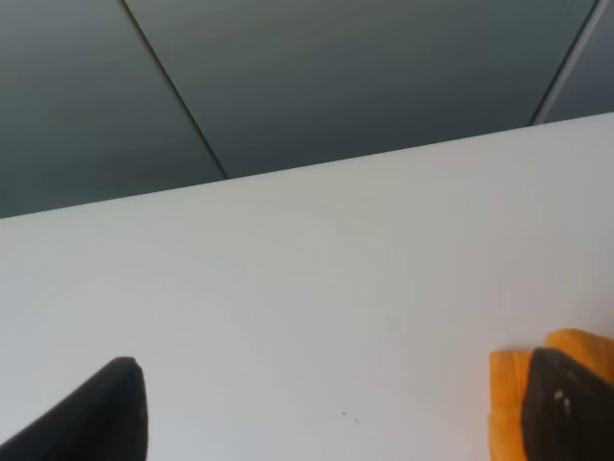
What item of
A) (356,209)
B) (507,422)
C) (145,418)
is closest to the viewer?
(145,418)

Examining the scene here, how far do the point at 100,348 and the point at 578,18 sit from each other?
1.407 ft

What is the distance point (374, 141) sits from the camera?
0.592 meters

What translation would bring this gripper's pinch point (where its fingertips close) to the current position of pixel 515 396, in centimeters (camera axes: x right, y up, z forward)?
(11.4, -6.4, 21.6)

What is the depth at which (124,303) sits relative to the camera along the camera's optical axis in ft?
1.328

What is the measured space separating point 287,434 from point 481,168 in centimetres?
22.4

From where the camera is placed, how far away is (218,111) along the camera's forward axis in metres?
0.511

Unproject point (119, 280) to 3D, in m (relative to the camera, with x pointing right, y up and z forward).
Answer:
(-0.136, -0.033, 0.410)

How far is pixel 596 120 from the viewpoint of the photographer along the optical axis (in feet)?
1.362

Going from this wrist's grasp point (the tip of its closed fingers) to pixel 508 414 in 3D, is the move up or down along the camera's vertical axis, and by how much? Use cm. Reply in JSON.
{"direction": "down", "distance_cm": 7.2}

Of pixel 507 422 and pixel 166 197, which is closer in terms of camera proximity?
pixel 507 422

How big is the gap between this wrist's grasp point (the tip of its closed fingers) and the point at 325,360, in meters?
0.268

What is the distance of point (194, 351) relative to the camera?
392 millimetres

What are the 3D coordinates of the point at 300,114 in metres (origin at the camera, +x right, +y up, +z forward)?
(-0.011, 0.108, 0.529)

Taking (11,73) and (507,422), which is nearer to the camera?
(507,422)

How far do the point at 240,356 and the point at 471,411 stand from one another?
6.03 inches

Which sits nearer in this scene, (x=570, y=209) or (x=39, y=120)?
(x=570, y=209)

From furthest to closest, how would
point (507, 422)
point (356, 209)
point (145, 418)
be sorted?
point (356, 209)
point (507, 422)
point (145, 418)

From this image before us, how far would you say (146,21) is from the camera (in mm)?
400

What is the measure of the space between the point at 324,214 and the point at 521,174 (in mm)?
140

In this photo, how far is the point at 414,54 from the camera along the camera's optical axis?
0.468m

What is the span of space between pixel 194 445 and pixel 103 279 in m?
0.130

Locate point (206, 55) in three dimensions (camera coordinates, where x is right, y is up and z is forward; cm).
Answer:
(-8.0, 13.3, 43.8)

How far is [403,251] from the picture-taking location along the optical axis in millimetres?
401

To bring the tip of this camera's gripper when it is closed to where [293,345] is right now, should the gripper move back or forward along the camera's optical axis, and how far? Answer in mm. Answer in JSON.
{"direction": "forward", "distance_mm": 266}

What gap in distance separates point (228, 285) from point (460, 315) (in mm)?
158

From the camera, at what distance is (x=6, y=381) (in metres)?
0.396
